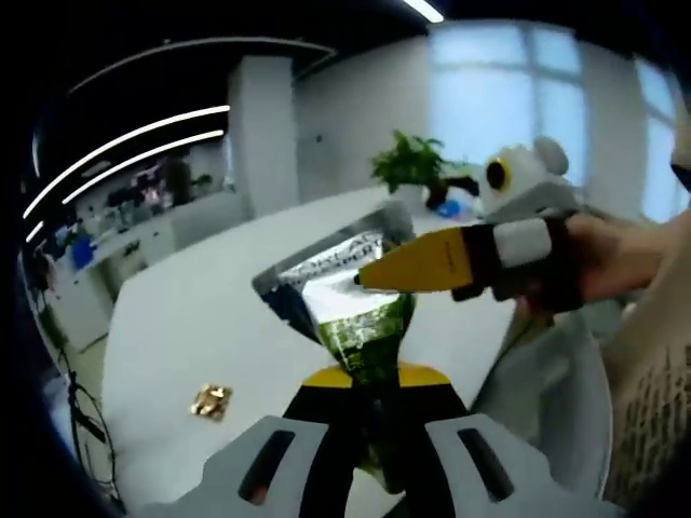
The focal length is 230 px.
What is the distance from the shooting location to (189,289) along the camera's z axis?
528 millimetres

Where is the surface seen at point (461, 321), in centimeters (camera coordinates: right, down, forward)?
(17.8, 10.5, 39.9)

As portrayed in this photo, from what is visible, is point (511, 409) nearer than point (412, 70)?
Yes

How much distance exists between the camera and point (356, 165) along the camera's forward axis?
2.73 m

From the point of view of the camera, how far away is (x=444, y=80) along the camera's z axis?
5.321 ft

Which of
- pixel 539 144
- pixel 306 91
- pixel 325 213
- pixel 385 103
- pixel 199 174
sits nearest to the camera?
pixel 539 144

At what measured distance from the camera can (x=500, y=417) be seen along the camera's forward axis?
21.8 centimetres

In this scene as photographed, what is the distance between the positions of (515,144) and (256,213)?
2905mm

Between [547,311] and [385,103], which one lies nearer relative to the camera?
[547,311]

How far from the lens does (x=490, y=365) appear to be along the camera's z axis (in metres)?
0.30

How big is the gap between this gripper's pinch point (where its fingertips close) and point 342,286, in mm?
41

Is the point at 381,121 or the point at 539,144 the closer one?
the point at 539,144

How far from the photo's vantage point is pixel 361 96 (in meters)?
2.24

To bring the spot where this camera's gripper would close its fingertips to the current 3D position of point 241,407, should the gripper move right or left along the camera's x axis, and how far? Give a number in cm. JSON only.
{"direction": "left", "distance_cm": 18.3}

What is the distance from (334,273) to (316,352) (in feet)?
0.91

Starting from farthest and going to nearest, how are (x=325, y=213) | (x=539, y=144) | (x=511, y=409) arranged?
(x=325, y=213) > (x=511, y=409) > (x=539, y=144)

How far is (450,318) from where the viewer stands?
1.335 feet

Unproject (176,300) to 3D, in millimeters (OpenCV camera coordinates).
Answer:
(-545, 100, 480)

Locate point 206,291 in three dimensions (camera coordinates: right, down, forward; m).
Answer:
(-0.445, 0.073, 0.519)

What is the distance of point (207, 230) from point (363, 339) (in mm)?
1275

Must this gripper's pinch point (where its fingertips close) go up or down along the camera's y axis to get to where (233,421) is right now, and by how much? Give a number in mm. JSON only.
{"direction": "down", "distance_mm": 172}

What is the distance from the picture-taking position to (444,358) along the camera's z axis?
0.33 metres

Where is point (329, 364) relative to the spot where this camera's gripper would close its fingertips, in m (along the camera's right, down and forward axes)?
(-0.056, 0.104, 0.210)

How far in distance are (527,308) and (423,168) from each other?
89.8 centimetres

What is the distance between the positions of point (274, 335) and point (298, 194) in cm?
288.8

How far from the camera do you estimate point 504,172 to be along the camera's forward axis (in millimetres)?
139

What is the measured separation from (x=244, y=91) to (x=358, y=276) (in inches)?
113.98
